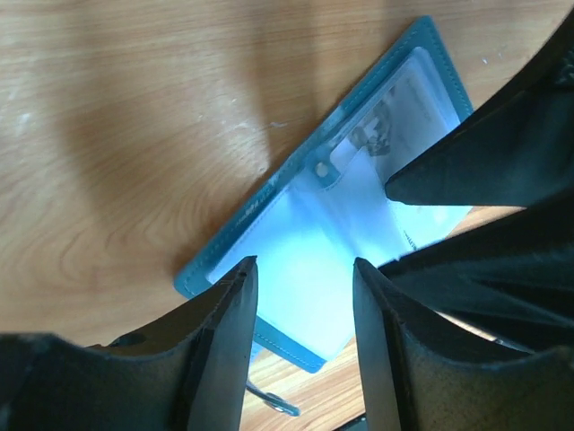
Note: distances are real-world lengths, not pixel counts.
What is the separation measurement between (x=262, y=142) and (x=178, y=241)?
0.052 m

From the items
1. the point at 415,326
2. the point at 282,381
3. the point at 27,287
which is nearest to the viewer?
the point at 415,326

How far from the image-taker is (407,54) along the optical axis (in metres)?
0.169

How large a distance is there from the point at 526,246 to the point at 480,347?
40 millimetres

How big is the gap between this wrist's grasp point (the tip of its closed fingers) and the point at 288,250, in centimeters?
3.1

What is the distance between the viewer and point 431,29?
17.0cm

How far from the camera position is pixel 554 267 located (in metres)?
0.099

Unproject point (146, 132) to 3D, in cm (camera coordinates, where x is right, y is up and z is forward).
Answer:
(-4.9, 2.9, 13.8)

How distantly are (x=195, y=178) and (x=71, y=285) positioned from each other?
0.060 m

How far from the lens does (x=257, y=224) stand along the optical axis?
6.65 inches

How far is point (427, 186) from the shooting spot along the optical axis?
163 millimetres

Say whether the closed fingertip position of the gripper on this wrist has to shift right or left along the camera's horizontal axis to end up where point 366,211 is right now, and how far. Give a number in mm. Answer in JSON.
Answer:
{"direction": "right", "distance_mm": 31}

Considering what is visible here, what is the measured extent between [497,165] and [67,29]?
15.4cm

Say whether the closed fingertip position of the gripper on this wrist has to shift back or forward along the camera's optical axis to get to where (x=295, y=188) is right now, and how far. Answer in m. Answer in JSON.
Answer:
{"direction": "forward", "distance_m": 0.020}

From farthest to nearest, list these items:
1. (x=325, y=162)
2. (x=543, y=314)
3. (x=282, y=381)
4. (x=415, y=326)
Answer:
1. (x=282, y=381)
2. (x=325, y=162)
3. (x=543, y=314)
4. (x=415, y=326)

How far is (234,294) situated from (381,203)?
10.6 cm

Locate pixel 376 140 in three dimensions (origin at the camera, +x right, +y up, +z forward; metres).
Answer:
(0.041, 0.034, 0.174)

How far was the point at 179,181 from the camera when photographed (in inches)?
5.88

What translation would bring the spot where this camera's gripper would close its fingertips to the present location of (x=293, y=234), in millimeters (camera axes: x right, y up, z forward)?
(-4, 10, 28)

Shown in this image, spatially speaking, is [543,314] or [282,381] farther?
[282,381]

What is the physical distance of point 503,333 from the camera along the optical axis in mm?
125

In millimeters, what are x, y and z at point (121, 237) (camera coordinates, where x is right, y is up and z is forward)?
(-61, -8, 147)

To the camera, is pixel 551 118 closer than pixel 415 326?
No

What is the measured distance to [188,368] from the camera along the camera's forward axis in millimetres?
64

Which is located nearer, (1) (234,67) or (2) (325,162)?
(1) (234,67)

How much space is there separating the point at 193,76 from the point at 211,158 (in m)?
0.030

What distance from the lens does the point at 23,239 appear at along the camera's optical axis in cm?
13.4
